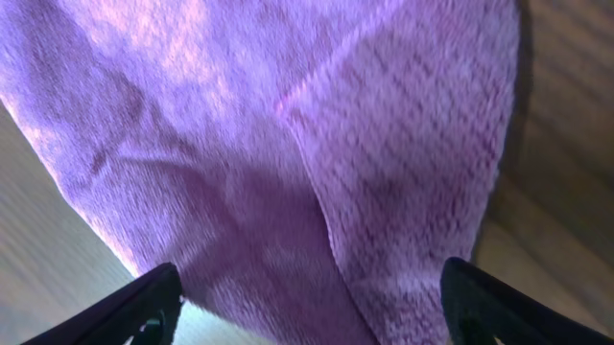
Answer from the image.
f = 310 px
**Question:** Looking at the wrist camera feed, what's the up/down separation between the cloth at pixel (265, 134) and the gripper's pointing line in meters? Count up as positive.
**Answer:** 0.034

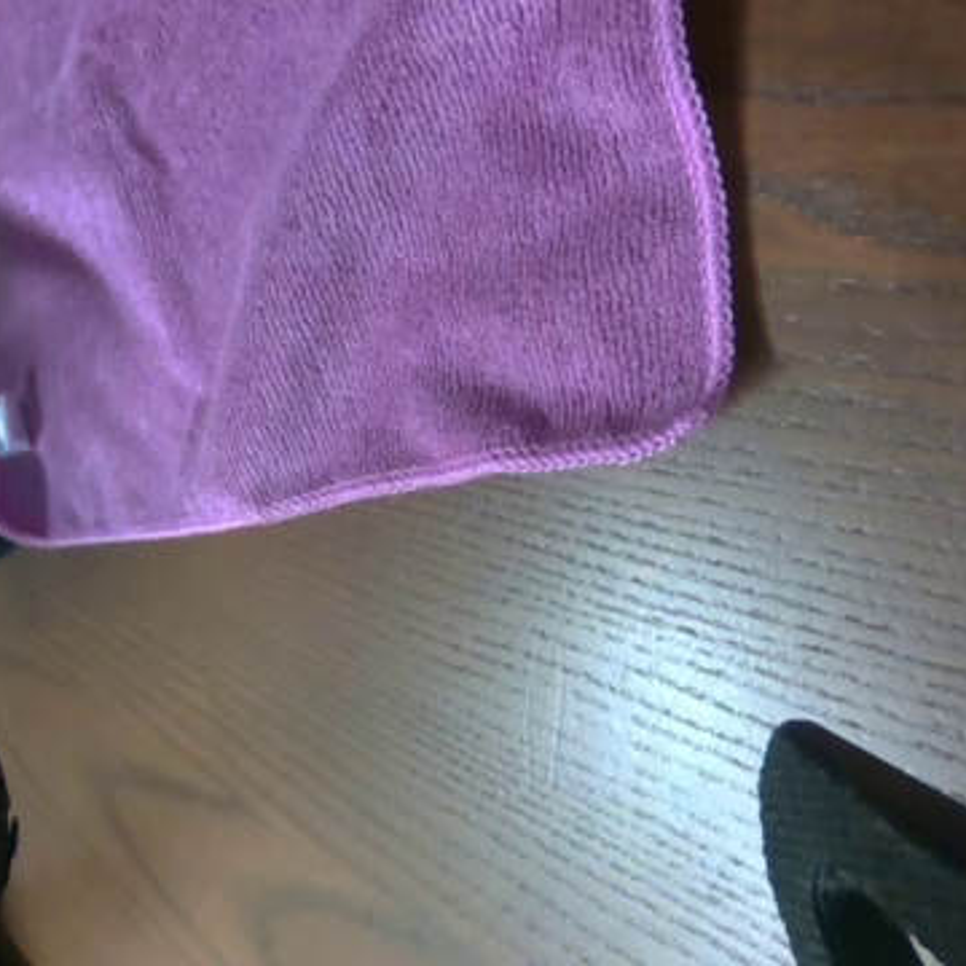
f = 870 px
**Question:** Looking at the wrist camera feed, what's the up/down separation between the cloth at pixel (328, 224) and the gripper's pointing line in meters? Count up as positive.
**Answer:** 0.040

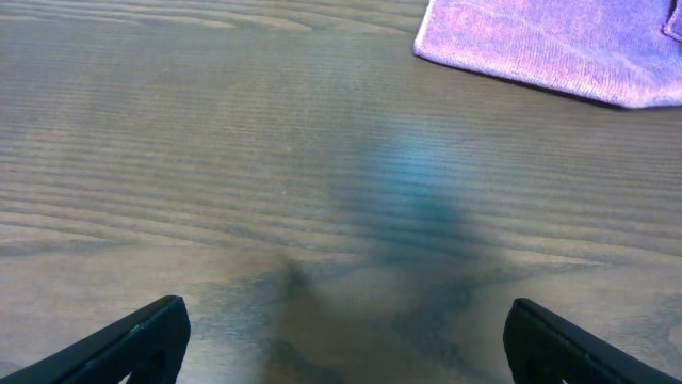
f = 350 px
**Question:** Looking at the wrist camera feed, what's the up/down separation between the cloth at pixel (588, 48) and the gripper's pointing line in meters? Count up as positive.
**Answer:** 0.056

